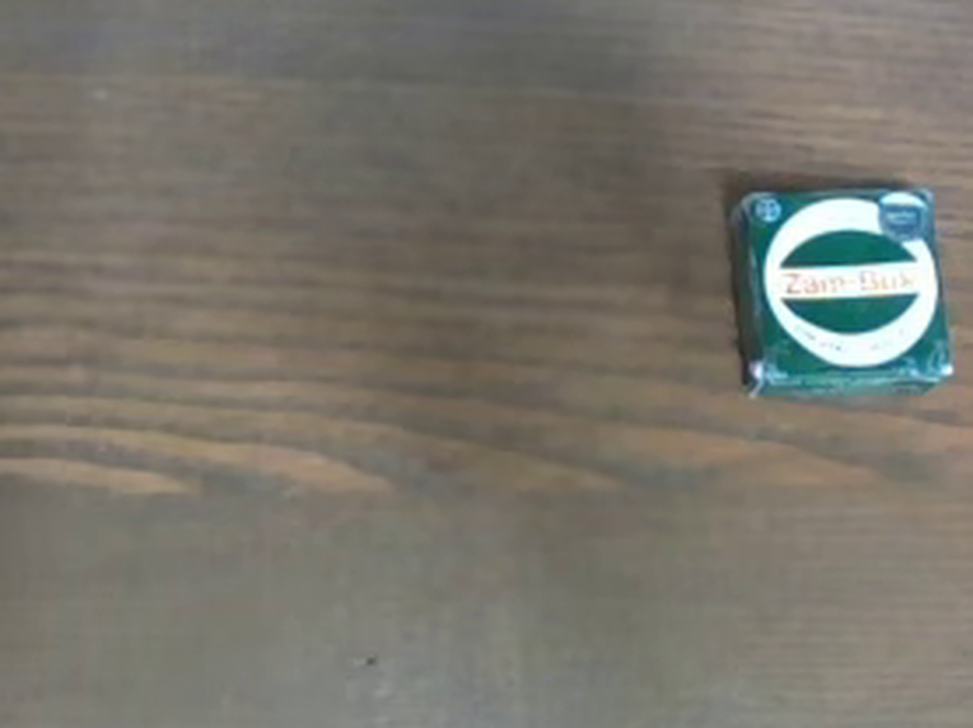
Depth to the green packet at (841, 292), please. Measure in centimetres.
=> 36.8cm
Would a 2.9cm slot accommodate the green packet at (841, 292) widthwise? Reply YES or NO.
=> NO
